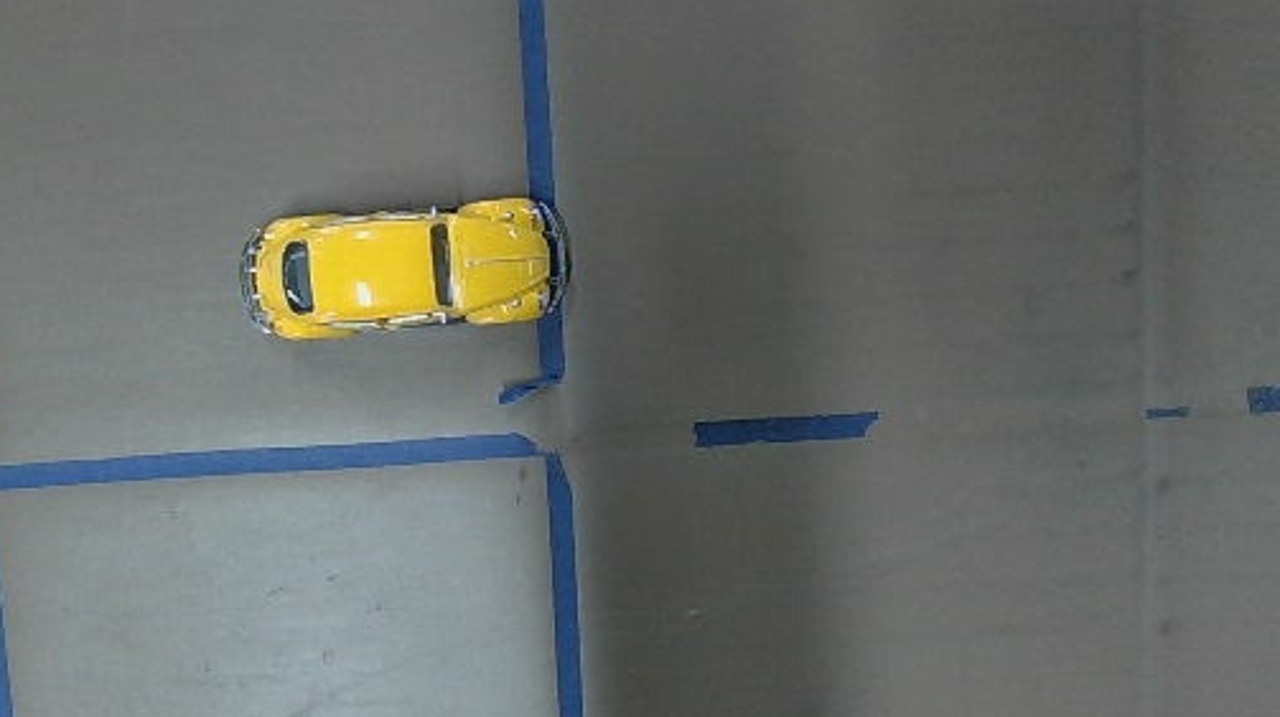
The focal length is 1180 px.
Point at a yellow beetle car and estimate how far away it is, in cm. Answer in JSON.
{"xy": [487, 263], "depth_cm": 44.7}
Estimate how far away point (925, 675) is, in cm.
49.3
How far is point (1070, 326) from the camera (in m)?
0.477
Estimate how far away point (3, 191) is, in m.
0.480
